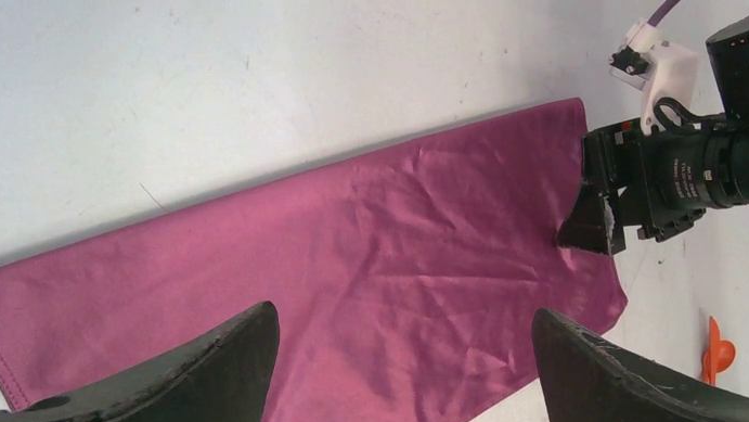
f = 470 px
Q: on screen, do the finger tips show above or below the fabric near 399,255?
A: below
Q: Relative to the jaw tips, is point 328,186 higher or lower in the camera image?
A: higher
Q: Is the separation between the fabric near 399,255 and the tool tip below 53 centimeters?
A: yes
